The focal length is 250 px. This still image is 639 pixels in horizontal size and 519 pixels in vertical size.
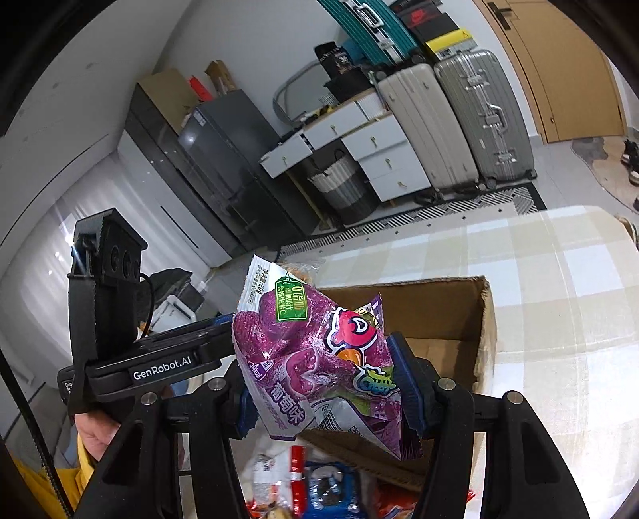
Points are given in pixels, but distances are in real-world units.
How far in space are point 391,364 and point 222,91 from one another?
2.557m

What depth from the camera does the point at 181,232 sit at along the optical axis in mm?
3020

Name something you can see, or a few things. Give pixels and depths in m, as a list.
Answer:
- purple gummy bag (315, 359): 0.092 m

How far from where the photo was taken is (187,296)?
5.329 feet

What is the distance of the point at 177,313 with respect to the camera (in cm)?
91.2

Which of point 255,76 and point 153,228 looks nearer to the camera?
point 255,76

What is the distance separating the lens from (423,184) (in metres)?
1.408

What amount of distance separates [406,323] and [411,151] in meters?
1.344

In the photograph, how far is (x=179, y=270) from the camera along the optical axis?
168.5 centimetres

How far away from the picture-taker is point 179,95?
165.2cm

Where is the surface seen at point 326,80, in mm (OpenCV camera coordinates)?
(-35, -1480, 1409)

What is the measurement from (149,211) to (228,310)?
2179mm

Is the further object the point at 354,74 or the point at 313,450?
the point at 354,74

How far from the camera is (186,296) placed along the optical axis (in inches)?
63.59

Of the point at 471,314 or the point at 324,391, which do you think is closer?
the point at 324,391

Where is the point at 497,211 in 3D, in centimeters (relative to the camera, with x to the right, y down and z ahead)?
(88.3, -35.0, 105.1)

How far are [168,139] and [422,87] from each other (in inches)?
94.29

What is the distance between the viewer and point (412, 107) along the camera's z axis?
1052 millimetres
